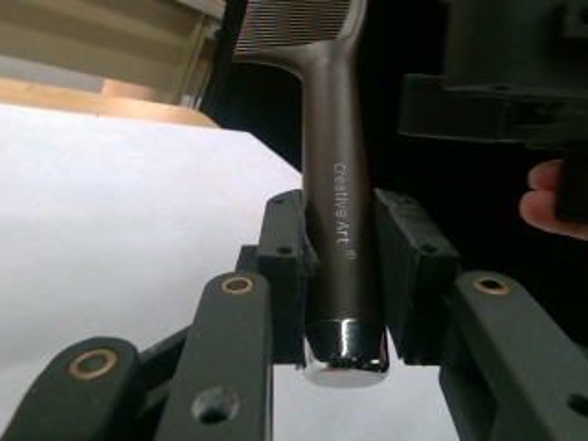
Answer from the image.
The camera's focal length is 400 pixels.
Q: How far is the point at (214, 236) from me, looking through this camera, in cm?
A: Along the camera's viewing axis, the point at (214, 236) is 28.1 centimeters out.
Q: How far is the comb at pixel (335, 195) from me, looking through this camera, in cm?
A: Along the camera's viewing axis, the comb at pixel (335, 195) is 9.4 centimeters out.
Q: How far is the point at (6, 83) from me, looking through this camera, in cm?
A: Along the camera's viewing axis, the point at (6, 83) is 37.5 centimeters out.
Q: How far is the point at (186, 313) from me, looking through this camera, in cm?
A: Along the camera's viewing axis, the point at (186, 313) is 20.8 centimeters out.
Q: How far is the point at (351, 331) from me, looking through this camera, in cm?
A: Along the camera's viewing axis, the point at (351, 331) is 7.9 centimeters out.
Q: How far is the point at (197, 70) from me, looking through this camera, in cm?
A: Along the camera's viewing axis, the point at (197, 70) is 172.8 centimeters out.
